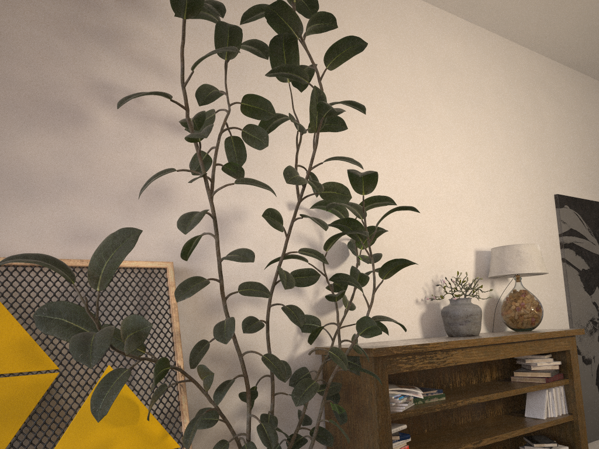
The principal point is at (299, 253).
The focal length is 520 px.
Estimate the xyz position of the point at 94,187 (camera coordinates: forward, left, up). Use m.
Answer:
(2.23, 0.88, 0.28)

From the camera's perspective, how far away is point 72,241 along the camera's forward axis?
2.14 metres

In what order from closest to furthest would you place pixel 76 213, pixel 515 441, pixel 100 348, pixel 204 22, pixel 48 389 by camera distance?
pixel 100 348
pixel 48 389
pixel 76 213
pixel 204 22
pixel 515 441

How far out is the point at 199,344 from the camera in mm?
1938

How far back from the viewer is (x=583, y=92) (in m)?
4.95

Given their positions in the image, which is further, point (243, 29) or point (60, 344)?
point (243, 29)

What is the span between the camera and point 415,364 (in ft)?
8.51

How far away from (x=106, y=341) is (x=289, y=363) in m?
1.36

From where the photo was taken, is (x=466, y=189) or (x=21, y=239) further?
(x=466, y=189)

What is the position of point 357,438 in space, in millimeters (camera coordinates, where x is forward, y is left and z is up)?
(2515, -280, -900)

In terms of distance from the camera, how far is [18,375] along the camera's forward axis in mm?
1835

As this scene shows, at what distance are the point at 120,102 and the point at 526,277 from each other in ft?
11.1

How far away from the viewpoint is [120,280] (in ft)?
7.08

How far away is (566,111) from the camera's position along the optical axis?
4.71 metres

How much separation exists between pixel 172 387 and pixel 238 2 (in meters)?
2.03

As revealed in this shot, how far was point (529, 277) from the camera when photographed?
4013 millimetres

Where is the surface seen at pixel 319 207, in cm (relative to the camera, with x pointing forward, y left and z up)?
(283, -11, 25)

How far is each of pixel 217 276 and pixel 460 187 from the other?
6.61ft

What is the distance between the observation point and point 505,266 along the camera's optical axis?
3.47 meters

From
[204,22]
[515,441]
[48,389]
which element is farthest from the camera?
[515,441]

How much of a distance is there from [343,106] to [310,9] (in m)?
0.73

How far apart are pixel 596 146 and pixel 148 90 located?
14.3ft

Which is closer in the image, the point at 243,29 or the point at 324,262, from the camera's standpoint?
the point at 324,262
